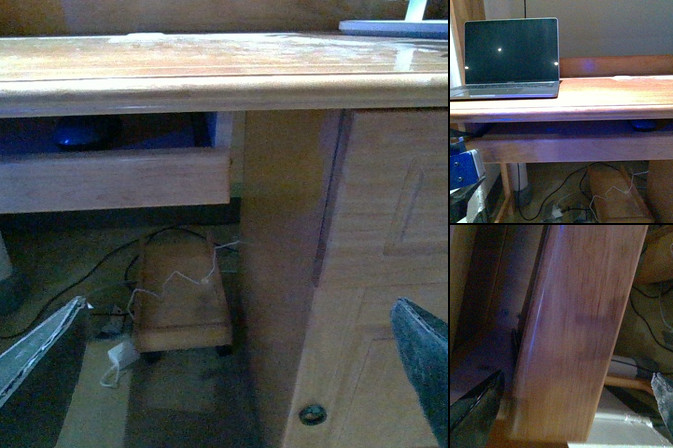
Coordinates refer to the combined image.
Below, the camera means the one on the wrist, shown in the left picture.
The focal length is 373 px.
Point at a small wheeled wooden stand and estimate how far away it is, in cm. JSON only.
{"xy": [183, 298], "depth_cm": 105.7}
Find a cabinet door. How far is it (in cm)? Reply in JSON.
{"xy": [411, 270], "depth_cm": 41.0}
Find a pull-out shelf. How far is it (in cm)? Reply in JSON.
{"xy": [67, 182], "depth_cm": 32.2}
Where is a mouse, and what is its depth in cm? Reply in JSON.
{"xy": [80, 134], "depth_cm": 31.6}
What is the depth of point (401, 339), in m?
0.098
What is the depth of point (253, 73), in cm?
30.0
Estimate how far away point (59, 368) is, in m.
0.083
